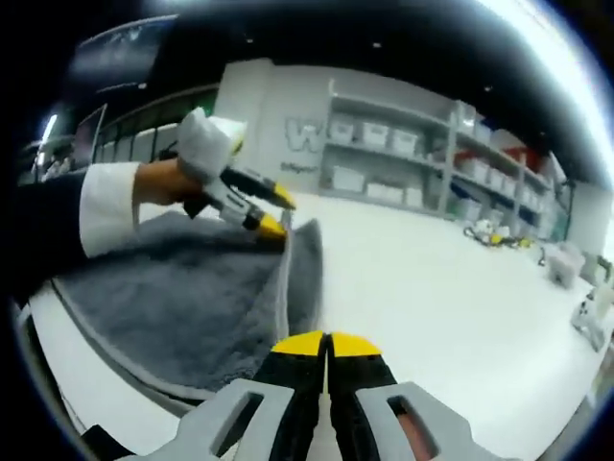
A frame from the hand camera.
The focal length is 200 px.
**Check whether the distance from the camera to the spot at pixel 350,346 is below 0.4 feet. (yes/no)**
Yes.

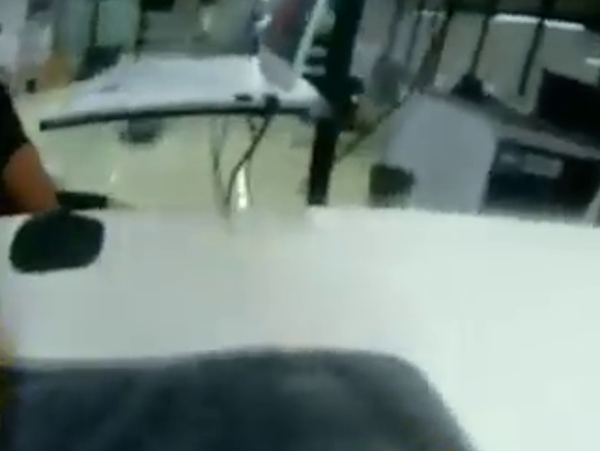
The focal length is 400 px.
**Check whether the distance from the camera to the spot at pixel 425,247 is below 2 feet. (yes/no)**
Yes.

